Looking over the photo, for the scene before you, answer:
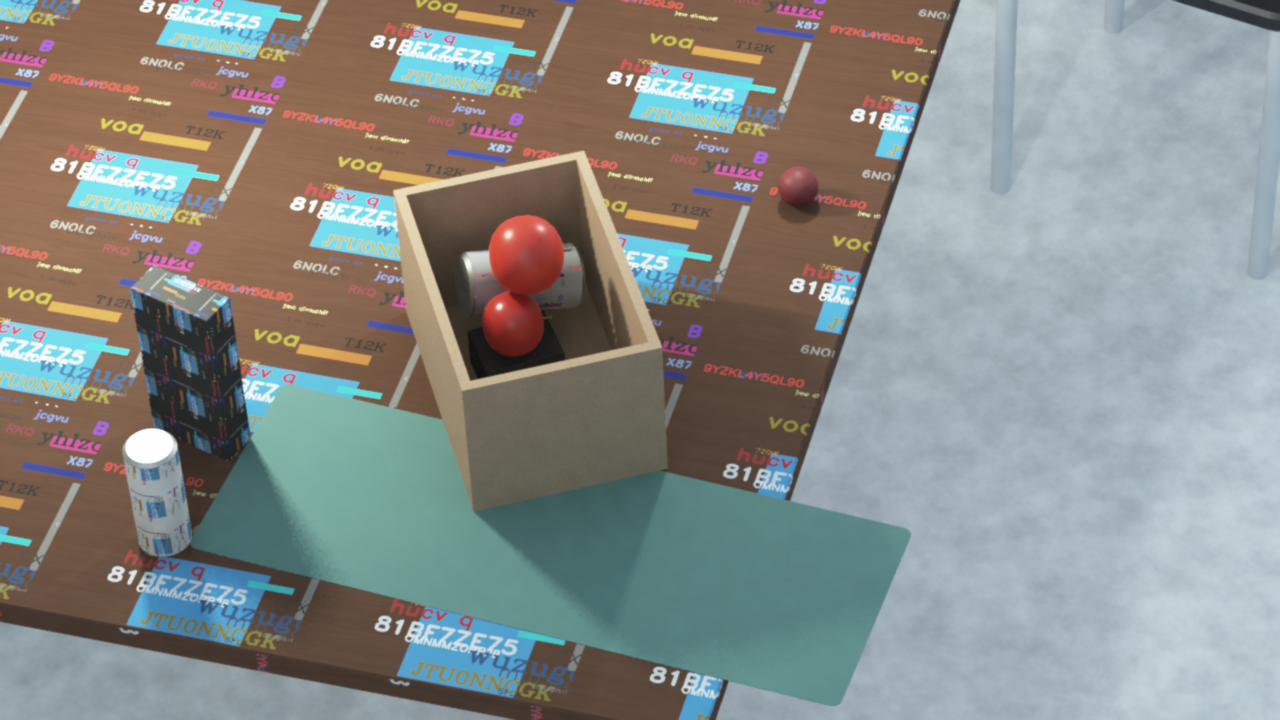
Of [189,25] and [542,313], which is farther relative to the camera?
[189,25]

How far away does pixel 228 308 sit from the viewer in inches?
155.65

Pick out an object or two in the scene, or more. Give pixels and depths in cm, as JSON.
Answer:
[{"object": "ball", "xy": [798, 186], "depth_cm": 427.4}, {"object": "box", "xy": [191, 362], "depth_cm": 398.7}]

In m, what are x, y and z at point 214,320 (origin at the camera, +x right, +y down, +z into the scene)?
(-0.415, -0.039, 3.938)

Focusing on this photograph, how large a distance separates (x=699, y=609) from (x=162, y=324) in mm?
599

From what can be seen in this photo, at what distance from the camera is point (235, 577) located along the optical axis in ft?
12.972

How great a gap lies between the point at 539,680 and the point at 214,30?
1.048 metres

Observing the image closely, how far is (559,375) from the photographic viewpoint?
3.906 metres

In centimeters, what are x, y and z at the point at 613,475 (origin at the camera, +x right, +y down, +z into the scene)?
(-2.6, 11.5, 402.2)

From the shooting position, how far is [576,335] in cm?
417.2

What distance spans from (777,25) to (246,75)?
0.595m

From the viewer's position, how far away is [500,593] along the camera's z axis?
392.5 centimetres

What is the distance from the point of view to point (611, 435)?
3.982 meters

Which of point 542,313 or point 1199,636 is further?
point 1199,636

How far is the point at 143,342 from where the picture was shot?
401.2 cm

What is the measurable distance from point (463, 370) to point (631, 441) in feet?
0.653

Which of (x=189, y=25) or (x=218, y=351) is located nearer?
(x=218, y=351)

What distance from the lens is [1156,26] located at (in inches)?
228.02
